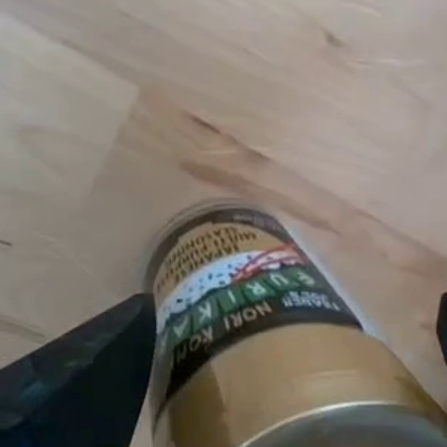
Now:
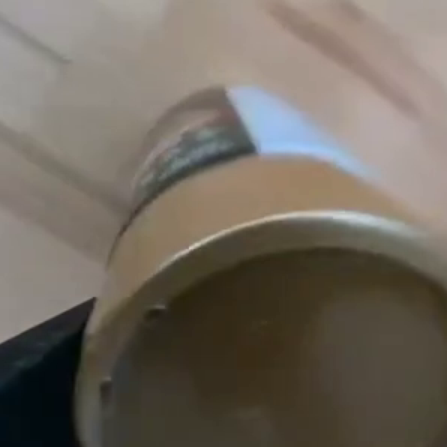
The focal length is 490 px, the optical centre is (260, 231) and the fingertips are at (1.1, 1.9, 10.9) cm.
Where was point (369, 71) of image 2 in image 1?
[283, 202]
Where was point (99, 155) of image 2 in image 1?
[55, 312]
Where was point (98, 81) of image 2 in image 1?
[41, 254]
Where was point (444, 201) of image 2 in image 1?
[369, 292]
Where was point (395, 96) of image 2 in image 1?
[309, 217]
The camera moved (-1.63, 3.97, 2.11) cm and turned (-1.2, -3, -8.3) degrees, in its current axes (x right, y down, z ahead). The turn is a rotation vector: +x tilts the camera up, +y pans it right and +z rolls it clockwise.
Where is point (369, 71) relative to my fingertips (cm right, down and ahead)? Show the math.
In image 1: (283, 202)
Lens distortion: small
Corrected for the turn = (283, 202) rotated by (1.2, 3, 8.3) degrees = (313, 197)
Shift in y = 197 - 71 = 126 px
Pixels from centre = 197 - 231 = -34 px
Depth = (focal length * move down - pixels from centre * move ahead) / shift = (490 * 3.97 - (-34) * 2.11) / 126 = (1945.3 - (-71.74)) / 126 = 2017.04 / 126 = 16.0 cm
Right of the camera = (x - centre x) * depth / focal length = (369 - 260) * 16.0 / 490 = 3.6 cm
Down from the camera = (y - centre y) * depth / focal length = (71 - 231) * 16.0 / 490 = -5.2 cm
From the fingertips = (right, down, depth) - fingertips = (3.6, -5.2, 16.0) - (1.1, 1.9, 10.9) = (2.5, -7.1, 5.1) cm
Between the fingers? no
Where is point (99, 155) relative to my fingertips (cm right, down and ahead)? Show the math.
In image 1: (55, 312)
Lens distortion: small
Corrected for the turn = (55, 312) rotated by (1.2, 3, 8.3) degrees = (76, 272)
Shift in y = 272 - 155 = 117 px
Pixels from centre = 272 - 231 = 41 px
Depth = (focal length * move down - pixels from centre * move ahead) / shift = (490 * 3.97 - 41 * 2.11) / 117 = (1945.3 - 86.51) / 117 = 1858.79 / 117 = 15.9 cm
Right of the camera = (x - centre x) * depth / focal length = (99 - 260) * 15.9 / 490 = -5.2 cm
Down from the camera = (y - centre y) * depth / focal length = (155 - 231) * 15.9 / 490 = -2.5 cm
From the fingertips = (right, down, depth) - fingertips = (-5.2, -2.5, 15.9) - (1.1, 1.9, 10.9) = (-6.3, -4.4, 5.0) cm
Between the fingers? no
